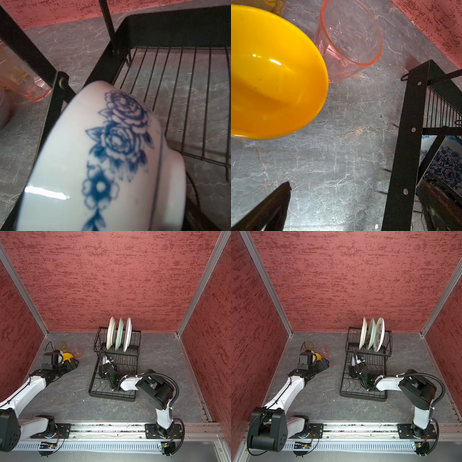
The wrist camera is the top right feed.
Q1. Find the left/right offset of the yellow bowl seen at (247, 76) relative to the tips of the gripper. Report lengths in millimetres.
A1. 119mm left.

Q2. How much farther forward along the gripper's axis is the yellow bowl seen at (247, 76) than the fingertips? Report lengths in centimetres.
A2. 9cm.

